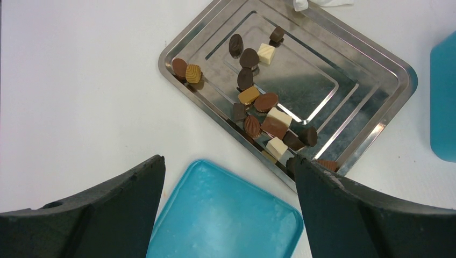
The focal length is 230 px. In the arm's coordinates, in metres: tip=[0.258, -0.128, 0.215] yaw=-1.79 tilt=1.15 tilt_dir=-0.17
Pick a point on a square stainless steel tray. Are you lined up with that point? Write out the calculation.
Square stainless steel tray: pixel (342, 83)
Going straight down, the gripper lands at: (247, 177)
Error right in the image ≈ 0.152 m
Error up in the image ≈ 0.139 m
Image right, in the arm's axes = (cos(yaw), sin(yaw)) = (cos(-1.79), sin(-1.79)) = (-0.217, -0.976)
Image up, in the arm's axes = (-sin(yaw), cos(yaw)) = (0.976, -0.217)
Move = error right × image right + error up × image up = 0.152 × (-0.217, -0.976) + 0.139 × (0.976, -0.217) = (0.103, -0.179) m
Goal = tip + move = (0.258, -0.128) + (0.103, -0.179) = (0.361, -0.307) m
Length of the move = √(0.103² + (-0.179)²) = 0.207 m
Lined up (within 0.02 m)? 0.207 ≥ 0.02, so no
